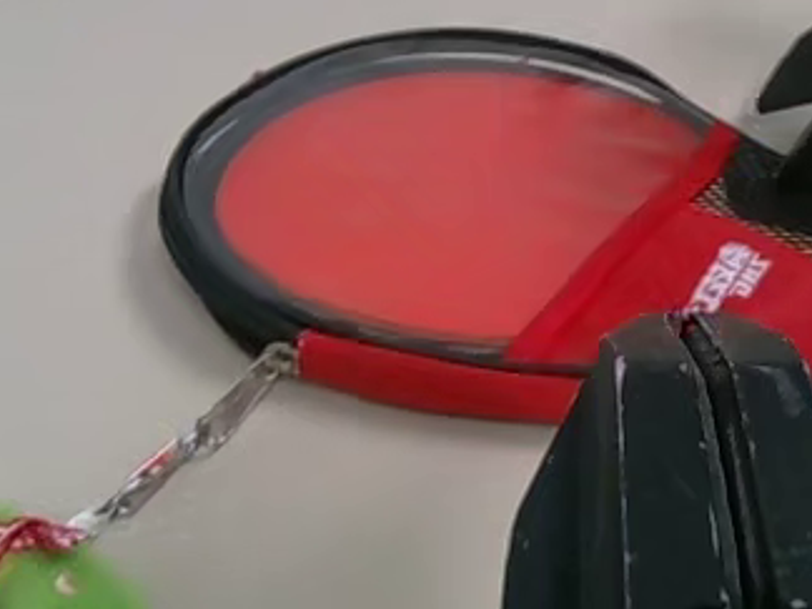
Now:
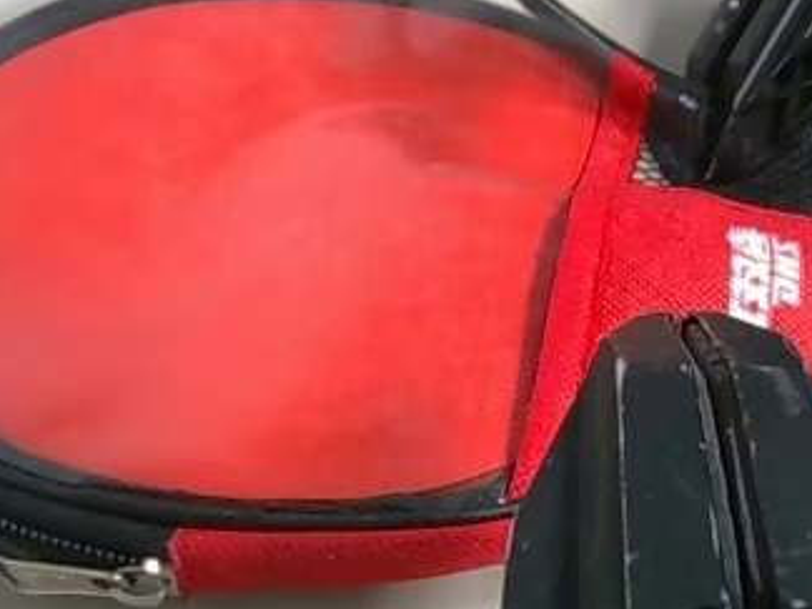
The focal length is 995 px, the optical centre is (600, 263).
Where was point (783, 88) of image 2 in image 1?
moved
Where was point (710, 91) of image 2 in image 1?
moved
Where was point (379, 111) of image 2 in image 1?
out of view
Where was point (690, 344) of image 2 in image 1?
on the gripper
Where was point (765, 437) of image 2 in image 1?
on the gripper
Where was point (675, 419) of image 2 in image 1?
on the gripper
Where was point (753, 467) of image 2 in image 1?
on the gripper
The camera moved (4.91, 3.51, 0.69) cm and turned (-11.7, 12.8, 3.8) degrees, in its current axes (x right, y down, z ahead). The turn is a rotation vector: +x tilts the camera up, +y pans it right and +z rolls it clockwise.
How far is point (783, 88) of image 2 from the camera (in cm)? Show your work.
Match in image 1: it moved, so can't triangulate
Depth ≈ 22.9 cm
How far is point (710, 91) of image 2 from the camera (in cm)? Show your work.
Match in image 1: it moved, so can't triangulate
Depth ≈ 23.5 cm
